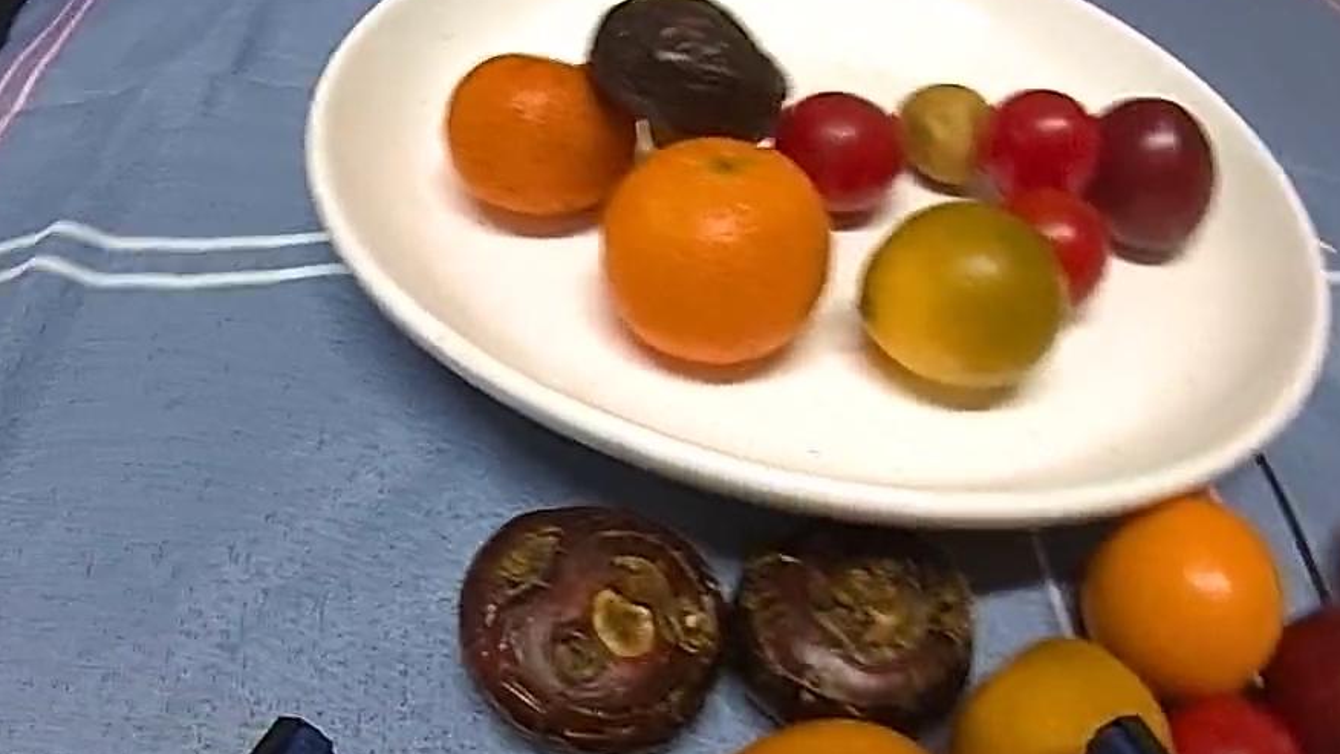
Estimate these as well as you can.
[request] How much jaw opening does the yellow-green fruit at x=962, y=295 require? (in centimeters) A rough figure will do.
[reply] Roughly 4 centimeters.
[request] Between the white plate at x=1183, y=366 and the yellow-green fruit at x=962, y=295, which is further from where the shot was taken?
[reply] I think the white plate.
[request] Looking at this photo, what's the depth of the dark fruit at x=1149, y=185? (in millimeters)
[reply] Estimated at 210 millimeters.
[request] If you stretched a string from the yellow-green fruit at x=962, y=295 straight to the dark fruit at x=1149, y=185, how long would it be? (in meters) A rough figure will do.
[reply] Around 0.09 meters.
